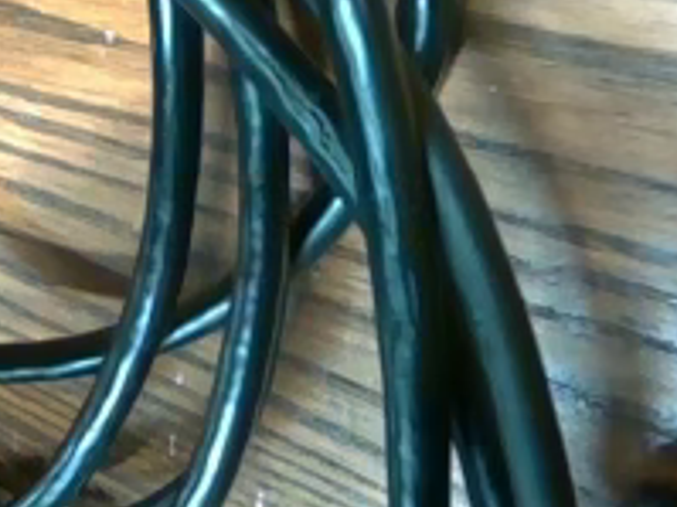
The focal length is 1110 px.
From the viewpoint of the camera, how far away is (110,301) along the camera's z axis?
132 millimetres

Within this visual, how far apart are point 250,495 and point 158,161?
46 mm

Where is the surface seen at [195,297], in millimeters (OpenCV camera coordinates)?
(-16, 5, 120)

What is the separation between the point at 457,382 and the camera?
88 millimetres

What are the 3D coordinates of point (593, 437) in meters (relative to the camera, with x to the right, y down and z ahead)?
(0.021, 0.016, 0.107)

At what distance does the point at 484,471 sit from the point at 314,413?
36 millimetres

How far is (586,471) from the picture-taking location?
0.109 metres

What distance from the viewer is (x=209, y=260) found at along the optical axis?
0.399 feet

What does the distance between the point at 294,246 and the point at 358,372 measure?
0.017m

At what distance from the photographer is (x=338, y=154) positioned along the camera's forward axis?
9.0cm

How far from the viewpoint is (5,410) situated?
15.3 centimetres

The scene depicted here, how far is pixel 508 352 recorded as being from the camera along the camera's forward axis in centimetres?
8.5

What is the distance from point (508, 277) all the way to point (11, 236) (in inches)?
2.94

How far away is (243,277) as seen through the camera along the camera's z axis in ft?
0.340

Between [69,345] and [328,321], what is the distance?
1.22 inches

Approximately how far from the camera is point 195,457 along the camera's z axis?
0.364 ft

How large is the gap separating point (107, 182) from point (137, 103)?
0.039 feet

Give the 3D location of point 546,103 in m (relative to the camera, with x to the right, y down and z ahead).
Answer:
(0.016, -0.013, 0.096)
